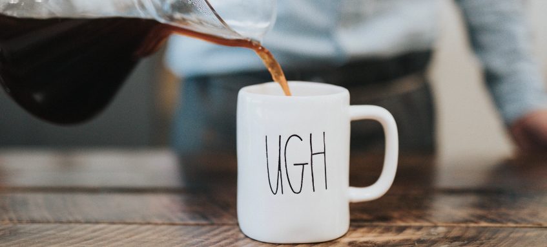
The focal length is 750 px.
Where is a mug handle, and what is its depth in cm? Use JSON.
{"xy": [387, 157], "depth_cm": 59.8}
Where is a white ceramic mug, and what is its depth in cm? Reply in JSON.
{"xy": [301, 161], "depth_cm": 56.2}
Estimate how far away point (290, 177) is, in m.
0.56
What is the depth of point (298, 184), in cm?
56.6
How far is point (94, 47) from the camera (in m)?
0.59
